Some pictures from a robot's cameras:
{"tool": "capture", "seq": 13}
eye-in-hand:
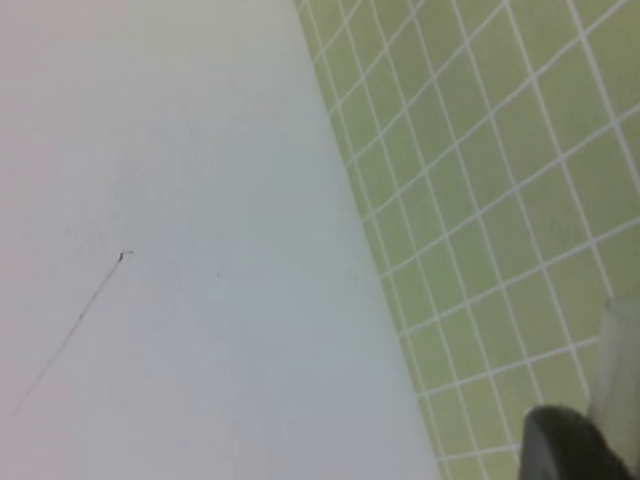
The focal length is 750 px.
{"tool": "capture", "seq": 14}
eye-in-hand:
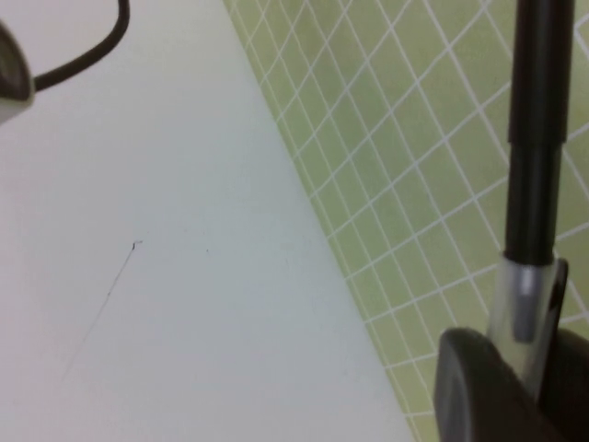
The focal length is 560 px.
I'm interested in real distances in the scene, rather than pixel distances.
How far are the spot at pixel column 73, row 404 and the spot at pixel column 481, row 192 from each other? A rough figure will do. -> roughly 362 mm
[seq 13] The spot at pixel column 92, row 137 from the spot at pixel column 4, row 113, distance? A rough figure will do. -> roughly 59 mm
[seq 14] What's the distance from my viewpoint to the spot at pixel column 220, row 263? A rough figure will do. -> roughly 551 mm
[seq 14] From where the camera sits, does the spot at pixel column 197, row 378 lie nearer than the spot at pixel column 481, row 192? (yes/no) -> no
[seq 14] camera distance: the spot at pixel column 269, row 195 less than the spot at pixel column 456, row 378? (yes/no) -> no
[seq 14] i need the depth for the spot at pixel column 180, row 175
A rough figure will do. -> roughly 567 mm
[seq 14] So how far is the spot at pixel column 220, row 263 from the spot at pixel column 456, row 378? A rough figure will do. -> roughly 470 mm
